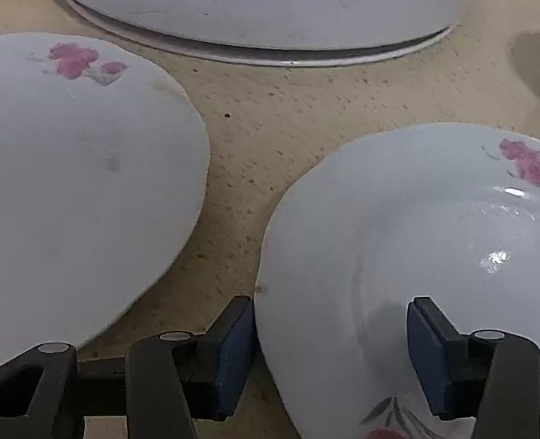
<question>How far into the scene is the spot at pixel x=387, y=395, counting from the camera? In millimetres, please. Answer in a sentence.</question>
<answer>From where the picture was taken, the spot at pixel x=387, y=395 is about 145 mm away.</answer>
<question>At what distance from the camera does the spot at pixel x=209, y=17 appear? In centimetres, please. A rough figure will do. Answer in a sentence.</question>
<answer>The spot at pixel x=209, y=17 is at a depth of 25 cm.</answer>
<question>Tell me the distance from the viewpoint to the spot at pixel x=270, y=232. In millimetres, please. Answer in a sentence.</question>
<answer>The distance from the camera to the spot at pixel x=270, y=232 is 174 mm.</answer>
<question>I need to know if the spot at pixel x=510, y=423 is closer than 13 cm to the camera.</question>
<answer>yes</answer>
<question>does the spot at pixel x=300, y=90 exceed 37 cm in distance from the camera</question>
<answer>no</answer>
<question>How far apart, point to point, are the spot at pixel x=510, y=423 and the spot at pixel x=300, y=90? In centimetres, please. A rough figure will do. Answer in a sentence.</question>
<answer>The 3D distance between the spot at pixel x=510, y=423 and the spot at pixel x=300, y=90 comes to 21 cm.</answer>
